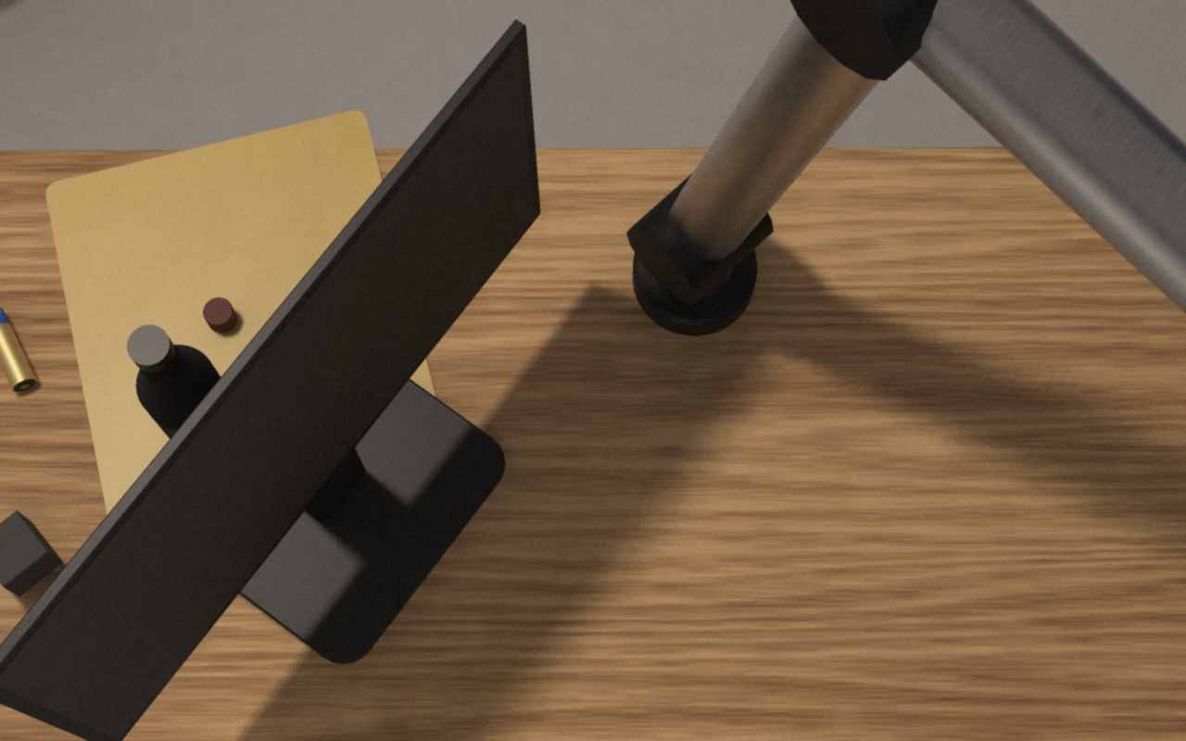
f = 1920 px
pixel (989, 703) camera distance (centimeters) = 150
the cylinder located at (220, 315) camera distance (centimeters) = 157
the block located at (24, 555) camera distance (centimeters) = 149
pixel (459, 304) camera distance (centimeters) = 144
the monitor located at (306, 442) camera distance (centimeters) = 132
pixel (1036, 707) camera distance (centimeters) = 150
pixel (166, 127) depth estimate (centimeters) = 259
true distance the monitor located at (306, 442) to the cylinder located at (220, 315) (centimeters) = 29
